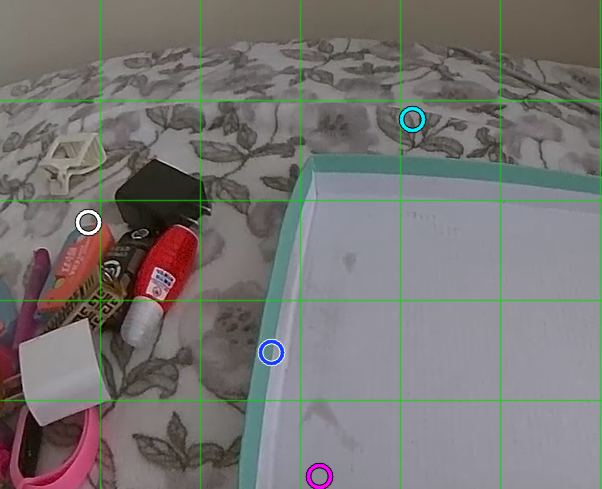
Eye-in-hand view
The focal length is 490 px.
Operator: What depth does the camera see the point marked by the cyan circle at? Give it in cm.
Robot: 37.5 centimetres
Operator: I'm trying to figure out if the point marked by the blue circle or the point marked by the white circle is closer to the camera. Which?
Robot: the point marked by the blue circle
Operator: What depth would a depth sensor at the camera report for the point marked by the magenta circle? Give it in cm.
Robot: 19.5 centimetres
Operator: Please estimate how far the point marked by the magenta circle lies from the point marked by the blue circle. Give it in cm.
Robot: 6.0 centimetres
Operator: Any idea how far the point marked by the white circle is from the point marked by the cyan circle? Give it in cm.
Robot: 25.9 centimetres
